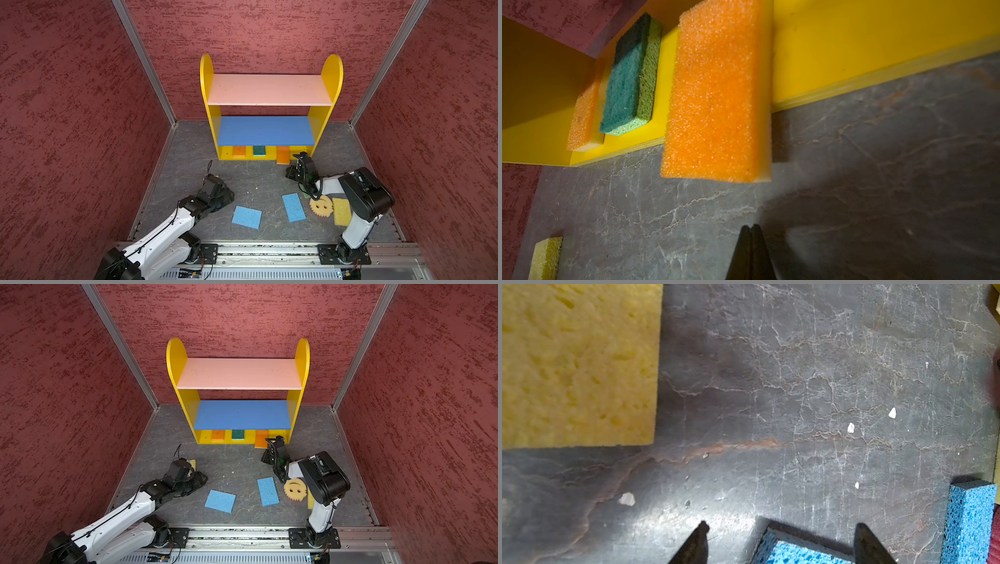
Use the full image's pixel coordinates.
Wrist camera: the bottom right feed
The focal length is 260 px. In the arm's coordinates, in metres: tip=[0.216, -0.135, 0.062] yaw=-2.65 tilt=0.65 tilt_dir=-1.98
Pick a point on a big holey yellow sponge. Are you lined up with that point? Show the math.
Big holey yellow sponge: pixel (538, 302)
Going straight down, the gripper lands at: (726, 483)
Gap right in the image ≈ -0.069 m
Gap up in the image ≈ 0.080 m
Image right, in the arm's axes = (cos(yaw), sin(yaw)) = (cos(-2.65), sin(-2.65)) = (-0.882, -0.472)
Image up, in the arm's axes = (-sin(yaw), cos(yaw)) = (0.472, -0.882)
Move = gap right · image right + gap up · image up = -0.069 · (-0.882, -0.472) + 0.080 · (0.472, -0.882) = (0.099, -0.038) m
New position = tip + move = (0.216, -0.135) + (0.099, -0.038) = (0.315, -0.173) m
Length of the move = √(0.099² + (-0.038)²) = 0.106 m
Lined up (within 0.02 m)? 0.106 ≥ 0.02, so no
